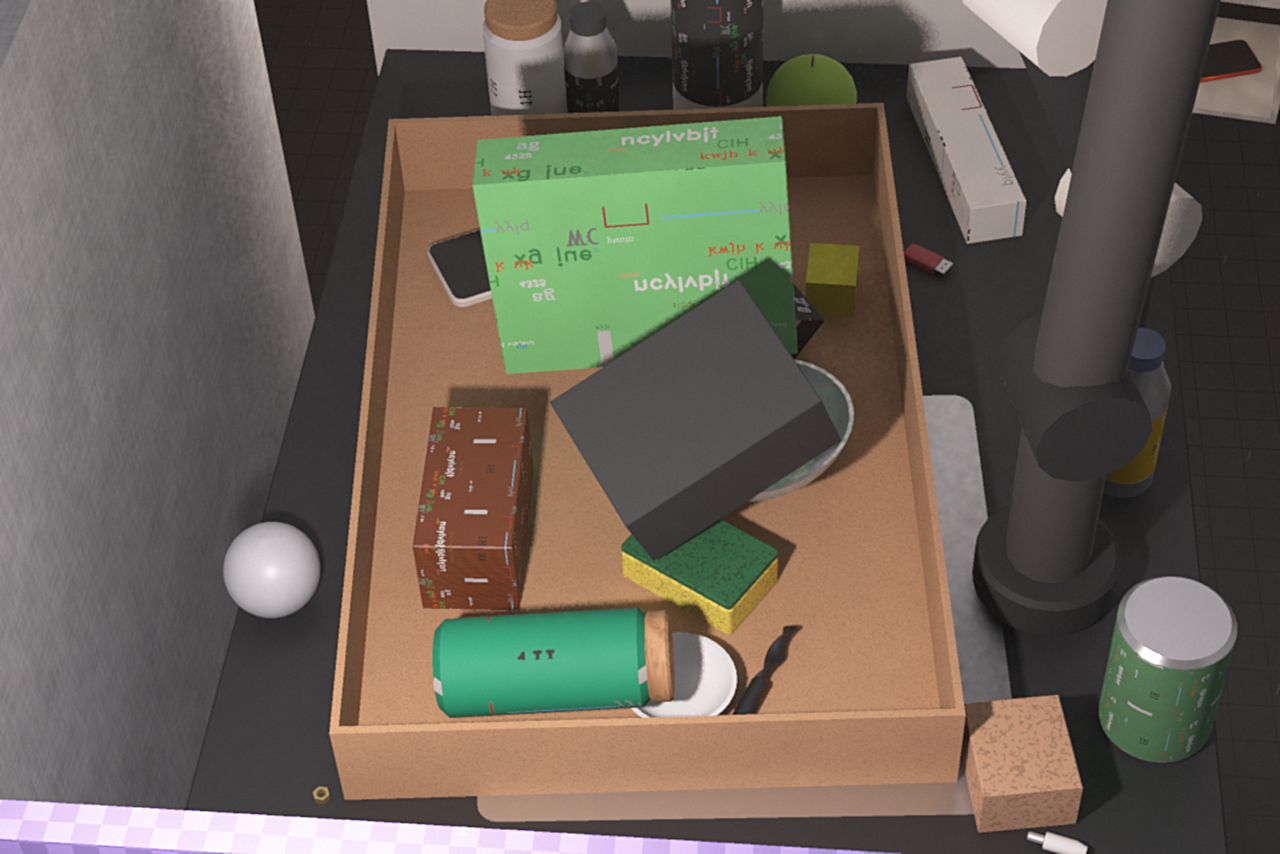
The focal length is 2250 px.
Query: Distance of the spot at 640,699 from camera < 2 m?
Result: Yes
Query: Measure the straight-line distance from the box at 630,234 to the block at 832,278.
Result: 0.23 m
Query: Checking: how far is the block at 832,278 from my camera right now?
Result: 1.74 m
